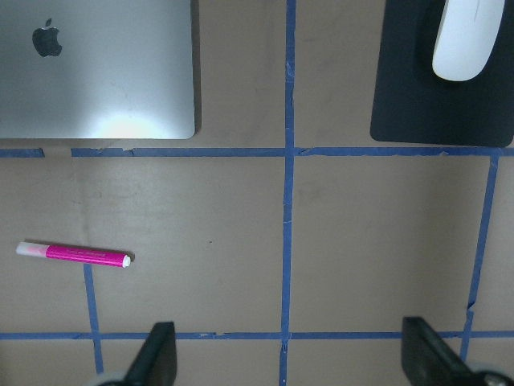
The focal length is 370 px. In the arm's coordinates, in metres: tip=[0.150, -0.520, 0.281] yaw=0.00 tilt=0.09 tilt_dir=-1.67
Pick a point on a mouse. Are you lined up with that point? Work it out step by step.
Mouse: pixel (469, 41)
Spot straight below the gripper: (271, 198)
Offset right in the image: about 0.207 m
Offset up in the image: about 0.170 m
Image right, in the arm's axes = (cos(yaw), sin(yaw)) = (cos(0.00), sin(0.00)) = (1.000, 0.000)
Image up, in the arm's axes = (-sin(yaw), cos(yaw)) = (0.000, 1.000)
Move = offset right * image right + offset up * image up = 0.207 * (1.000, 0.000) + 0.170 * (0.000, 1.000) = (0.207, 0.170) m
Target = tip + move = (0.150, -0.520) + (0.207, 0.170) = (0.357, -0.350) m
Length of the move = sqrt(0.207^2 + 0.170^2) = 0.268 m
Lined up (within 0.02 m)? 0.268 >= 0.02, so no
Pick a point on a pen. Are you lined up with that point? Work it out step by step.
Pen: pixel (73, 253)
Spot straight below the gripper: (271, 198)
Offset right in the image: about -0.239 m
Offset up in the image: about -0.064 m
Image right, in the arm's axes = (cos(yaw), sin(yaw)) = (cos(0.00), sin(0.00)) = (1.000, 0.000)
Image up, in the arm's axes = (-sin(yaw), cos(yaw)) = (0.000, 1.000)
Move = offset right * image right + offset up * image up = -0.239 * (1.000, 0.000) + (-0.064) * (0.000, 1.000) = (-0.239, -0.064) m
Target = tip + move = (0.150, -0.520) + (-0.239, -0.064) = (-0.089, -0.584) m
Length of the move = sqrt((-0.239)^2 + (-0.064)^2) = 0.247 m
Lined up (within 0.02 m)? 0.247 >= 0.02, so no
